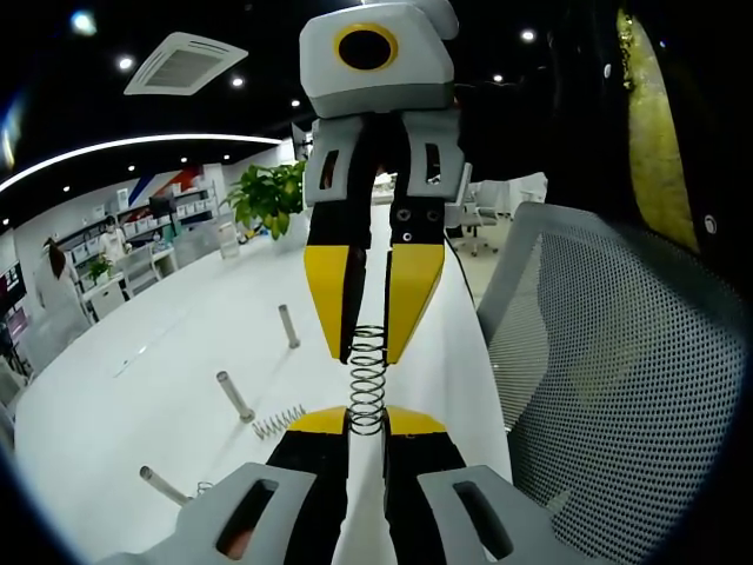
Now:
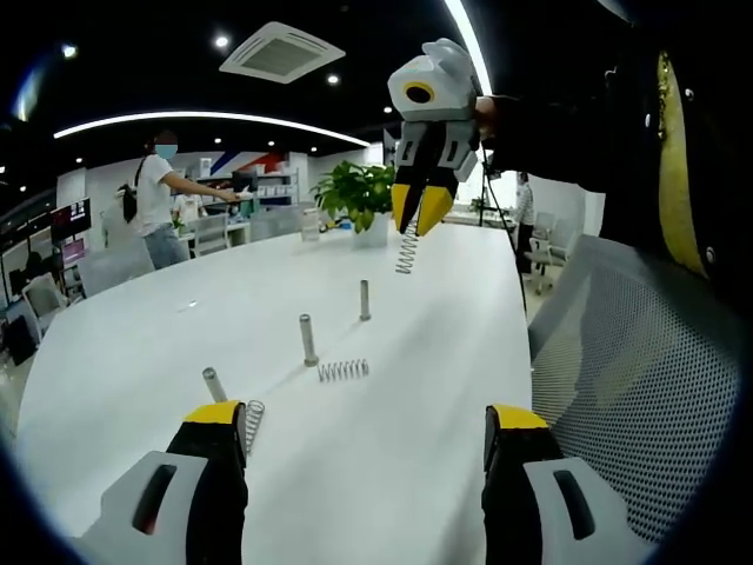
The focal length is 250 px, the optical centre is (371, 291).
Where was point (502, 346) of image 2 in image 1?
[453, 345]
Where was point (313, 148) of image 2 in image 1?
[226, 156]
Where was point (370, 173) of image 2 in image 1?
[278, 174]
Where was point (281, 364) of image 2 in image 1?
[218, 425]
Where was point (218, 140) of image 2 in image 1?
[131, 168]
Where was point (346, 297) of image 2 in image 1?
[271, 321]
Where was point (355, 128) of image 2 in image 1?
[264, 128]
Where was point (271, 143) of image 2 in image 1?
[183, 159]
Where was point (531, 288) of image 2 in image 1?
[466, 252]
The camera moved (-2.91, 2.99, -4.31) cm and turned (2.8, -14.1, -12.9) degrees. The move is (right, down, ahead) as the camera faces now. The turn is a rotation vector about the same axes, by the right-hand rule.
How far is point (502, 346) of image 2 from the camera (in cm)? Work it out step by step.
In image 1: (453, 345)
Lens distortion: too large to triangulate
Depth ≈ 27.9 cm
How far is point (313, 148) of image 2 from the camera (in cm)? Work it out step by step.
In image 1: (226, 156)
Lens distortion: too large to triangulate
Depth ≈ 598.1 cm
